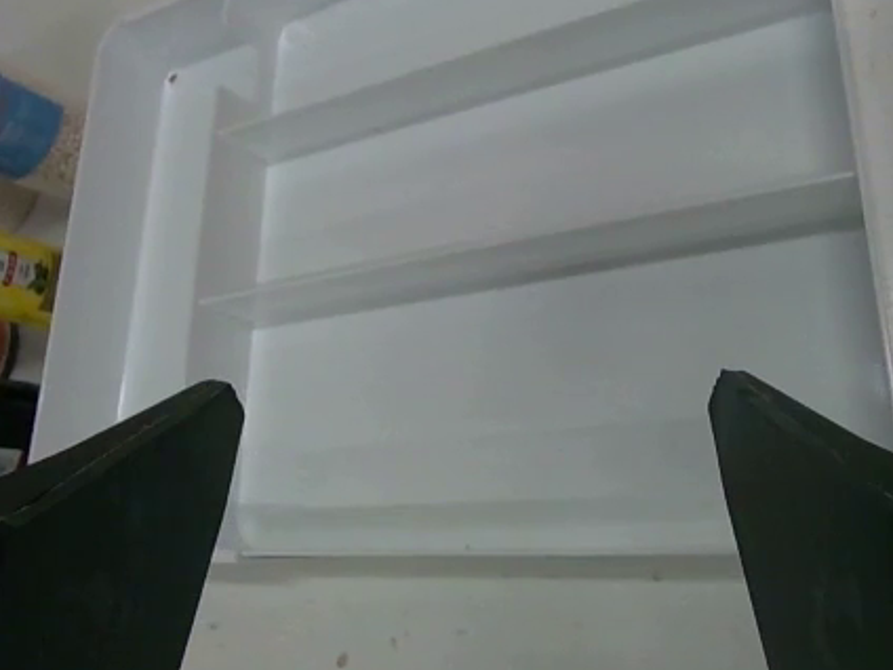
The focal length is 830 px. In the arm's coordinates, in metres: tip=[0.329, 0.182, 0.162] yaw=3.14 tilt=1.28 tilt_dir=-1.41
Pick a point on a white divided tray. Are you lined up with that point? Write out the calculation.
White divided tray: at (485, 169)
Spot straight below the gripper: (707, 482)
Gap right in the picture ≈ -0.074 m
Gap up in the picture ≈ 0.130 m
Picture right, in the arm's axes = (cos(yaw), sin(yaw)) = (cos(3.14), sin(3.14)) = (-1.000, 0.002)
Picture up, in the arm's axes = (-sin(yaw), cos(yaw)) = (-0.002, -1.000)
Move = gap right × picture right + gap up × picture up = -0.074 × (-1.000, 0.002) + 0.130 × (-0.002, -1.000) = (0.074, -0.130) m
New position = tip + move = (0.329, 0.182) + (0.074, -0.130) = (0.403, 0.052) m
Length of the move = √(0.074² + (-0.130)²) = 0.150 m
Lined up (within 0.02 m)? 0.150 ≥ 0.02, so no
